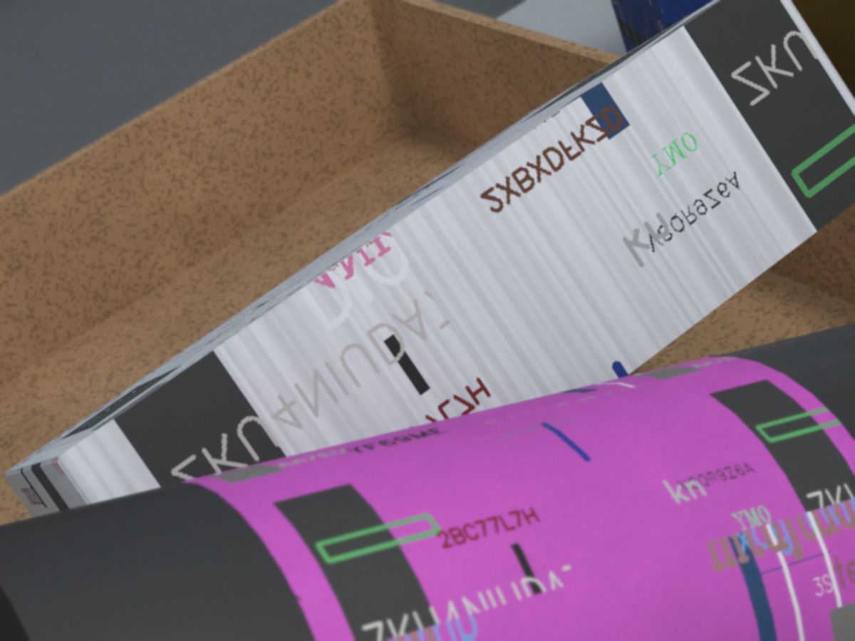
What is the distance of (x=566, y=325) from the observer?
42.0cm

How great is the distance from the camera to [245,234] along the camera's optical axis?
811 mm

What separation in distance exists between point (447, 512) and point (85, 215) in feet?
1.658

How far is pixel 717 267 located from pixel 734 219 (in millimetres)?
13

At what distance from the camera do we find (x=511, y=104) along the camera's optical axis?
747 mm

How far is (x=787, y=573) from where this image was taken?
308 mm

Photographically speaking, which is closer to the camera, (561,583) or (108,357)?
(561,583)

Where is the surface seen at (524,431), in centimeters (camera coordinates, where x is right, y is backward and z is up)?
(1.7, -31.5, -1.9)

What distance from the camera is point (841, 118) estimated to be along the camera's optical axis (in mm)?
447

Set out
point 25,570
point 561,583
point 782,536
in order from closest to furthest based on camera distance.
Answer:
point 25,570, point 561,583, point 782,536

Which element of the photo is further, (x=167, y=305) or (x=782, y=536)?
(x=167, y=305)

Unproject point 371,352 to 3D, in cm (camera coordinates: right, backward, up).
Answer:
(-1.3, -40.6, -0.7)

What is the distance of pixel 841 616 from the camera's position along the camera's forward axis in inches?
12.29

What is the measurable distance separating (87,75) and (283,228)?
9.084 feet

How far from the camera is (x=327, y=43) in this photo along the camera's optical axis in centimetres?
80.4

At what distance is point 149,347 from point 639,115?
0.368 metres

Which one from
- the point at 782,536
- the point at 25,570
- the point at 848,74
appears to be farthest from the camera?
the point at 848,74

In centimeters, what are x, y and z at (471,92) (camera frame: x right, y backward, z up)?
(1.9, -77.4, 9.8)

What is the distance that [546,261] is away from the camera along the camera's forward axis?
1.379 feet

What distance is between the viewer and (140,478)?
0.388m

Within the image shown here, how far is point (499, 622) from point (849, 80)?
1.193 feet

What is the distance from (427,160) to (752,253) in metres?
0.387

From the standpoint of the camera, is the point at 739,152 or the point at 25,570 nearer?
the point at 25,570
